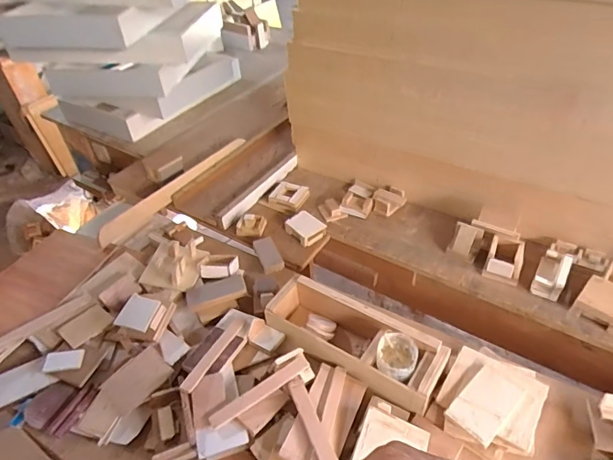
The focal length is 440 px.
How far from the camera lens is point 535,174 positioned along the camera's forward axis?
0.891 m

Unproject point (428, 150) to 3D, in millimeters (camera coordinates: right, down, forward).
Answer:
(274, -180, 983)

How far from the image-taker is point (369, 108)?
1.017m

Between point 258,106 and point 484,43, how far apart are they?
0.845m

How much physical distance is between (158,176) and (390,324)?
0.763 meters

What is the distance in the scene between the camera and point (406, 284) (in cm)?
110.1

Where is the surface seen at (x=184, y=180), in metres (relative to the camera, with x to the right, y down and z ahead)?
(-0.321, -0.130, 1.150)

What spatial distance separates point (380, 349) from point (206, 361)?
0.300m

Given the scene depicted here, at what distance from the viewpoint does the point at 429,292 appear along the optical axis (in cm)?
107.6

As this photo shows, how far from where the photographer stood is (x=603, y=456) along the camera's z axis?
65.7cm

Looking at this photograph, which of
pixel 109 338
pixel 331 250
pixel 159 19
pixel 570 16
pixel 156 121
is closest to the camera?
pixel 570 16

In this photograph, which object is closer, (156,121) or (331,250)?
(331,250)

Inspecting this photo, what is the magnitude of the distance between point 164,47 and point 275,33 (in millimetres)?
801

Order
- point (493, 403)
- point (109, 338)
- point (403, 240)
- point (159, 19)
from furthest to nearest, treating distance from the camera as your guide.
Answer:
point (159, 19)
point (403, 240)
point (109, 338)
point (493, 403)

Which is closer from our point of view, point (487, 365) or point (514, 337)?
point (487, 365)

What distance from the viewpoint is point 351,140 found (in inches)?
43.03

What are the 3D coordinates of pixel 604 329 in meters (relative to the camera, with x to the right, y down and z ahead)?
(0.540, 0.180, 0.792)

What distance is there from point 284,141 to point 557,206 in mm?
726

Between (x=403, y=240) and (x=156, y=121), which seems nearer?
(x=403, y=240)

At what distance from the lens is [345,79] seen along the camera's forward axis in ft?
3.281

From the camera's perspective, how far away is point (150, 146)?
1313 mm

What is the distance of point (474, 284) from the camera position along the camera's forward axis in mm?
897

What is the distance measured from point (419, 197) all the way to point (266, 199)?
1.252ft
